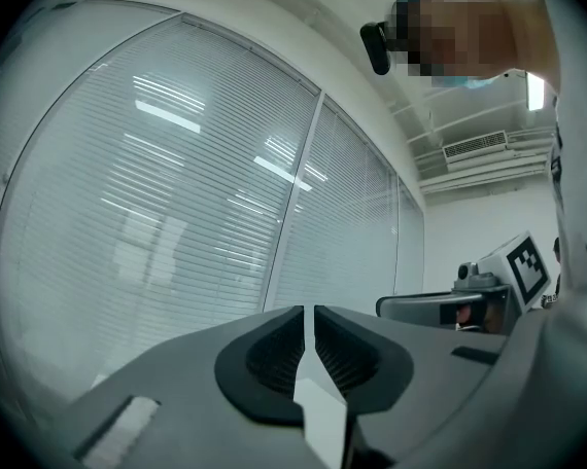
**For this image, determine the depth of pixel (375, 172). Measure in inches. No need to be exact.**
42 inches, roughly.

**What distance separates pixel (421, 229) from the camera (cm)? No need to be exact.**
169 centimetres.

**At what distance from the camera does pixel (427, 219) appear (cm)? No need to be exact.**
188 centimetres or so.

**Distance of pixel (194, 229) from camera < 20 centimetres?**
No.

